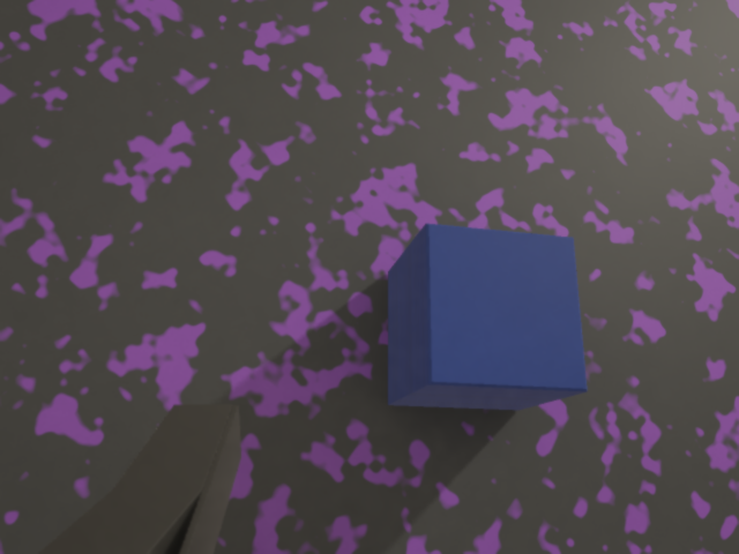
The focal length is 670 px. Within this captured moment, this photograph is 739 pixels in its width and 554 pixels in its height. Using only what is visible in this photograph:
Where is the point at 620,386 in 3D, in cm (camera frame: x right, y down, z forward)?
(6.0, 2.6, 16.0)

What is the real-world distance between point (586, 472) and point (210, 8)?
0.471ft

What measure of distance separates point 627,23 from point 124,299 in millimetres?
160

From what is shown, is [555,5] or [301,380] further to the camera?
[555,5]

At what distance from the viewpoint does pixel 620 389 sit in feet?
0.52

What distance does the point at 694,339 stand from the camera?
168mm

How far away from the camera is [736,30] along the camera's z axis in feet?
0.67

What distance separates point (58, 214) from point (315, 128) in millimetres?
62

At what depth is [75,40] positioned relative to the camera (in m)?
0.16

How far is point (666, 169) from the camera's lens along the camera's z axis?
183 mm

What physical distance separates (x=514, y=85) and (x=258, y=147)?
0.07m

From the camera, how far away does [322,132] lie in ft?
0.54

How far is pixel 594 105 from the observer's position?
0.18m

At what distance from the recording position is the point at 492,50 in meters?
0.18

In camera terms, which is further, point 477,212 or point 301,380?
point 477,212

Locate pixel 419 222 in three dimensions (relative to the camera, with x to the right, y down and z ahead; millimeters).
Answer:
(12, -13, 161)

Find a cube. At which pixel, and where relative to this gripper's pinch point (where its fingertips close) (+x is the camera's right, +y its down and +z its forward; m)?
[484,320], offset (0.000, -0.017, 0.017)

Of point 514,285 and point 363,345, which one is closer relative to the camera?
point 514,285
